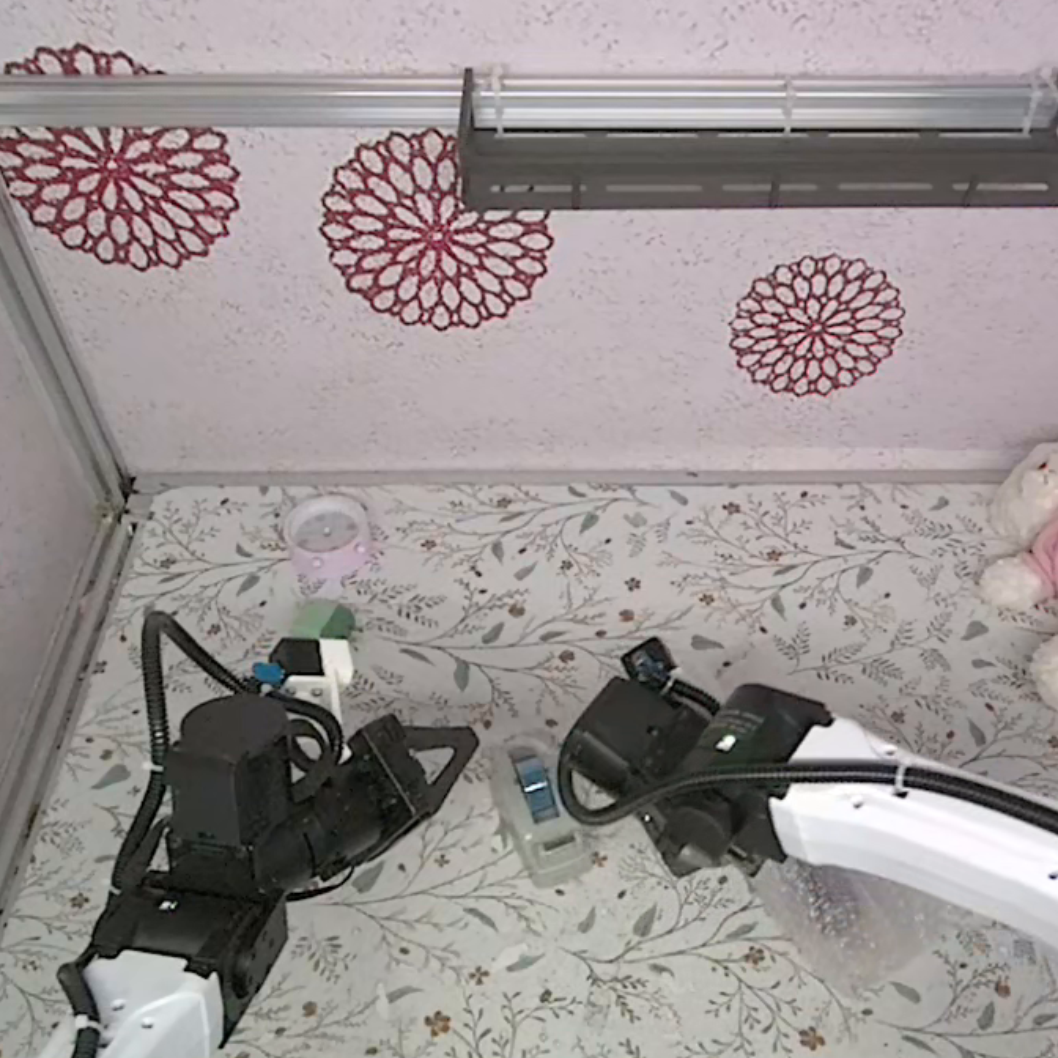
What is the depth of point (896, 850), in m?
0.550
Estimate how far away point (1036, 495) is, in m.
1.120
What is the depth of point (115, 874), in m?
0.646
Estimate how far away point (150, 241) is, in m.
1.059
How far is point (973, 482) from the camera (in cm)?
124.4
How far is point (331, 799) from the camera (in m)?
0.708
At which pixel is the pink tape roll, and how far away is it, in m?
(334, 545), 1.151 m
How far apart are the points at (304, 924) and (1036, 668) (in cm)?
65.1
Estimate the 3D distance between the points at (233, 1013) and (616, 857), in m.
0.410
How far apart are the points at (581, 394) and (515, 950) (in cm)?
56.3
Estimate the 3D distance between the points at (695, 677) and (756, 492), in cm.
30.6
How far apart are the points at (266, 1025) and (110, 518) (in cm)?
63.0
